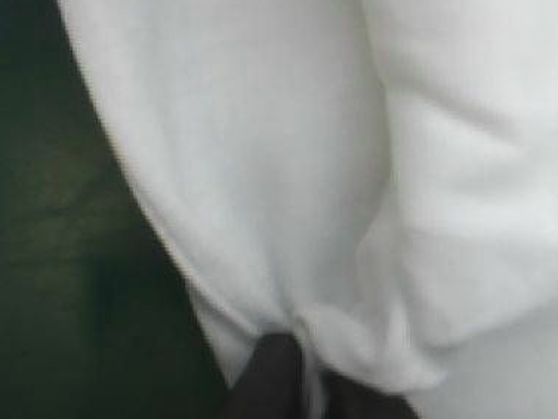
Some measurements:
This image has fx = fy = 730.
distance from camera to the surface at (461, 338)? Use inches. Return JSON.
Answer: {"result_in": 4.2}
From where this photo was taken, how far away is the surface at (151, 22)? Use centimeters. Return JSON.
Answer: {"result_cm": 11.0}
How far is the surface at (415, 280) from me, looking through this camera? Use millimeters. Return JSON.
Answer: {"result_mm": 106}
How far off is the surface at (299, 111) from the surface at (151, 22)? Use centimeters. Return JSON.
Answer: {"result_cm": 2.6}
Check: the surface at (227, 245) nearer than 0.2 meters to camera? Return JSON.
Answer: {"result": true}
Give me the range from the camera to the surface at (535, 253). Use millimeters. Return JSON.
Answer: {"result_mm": 104}
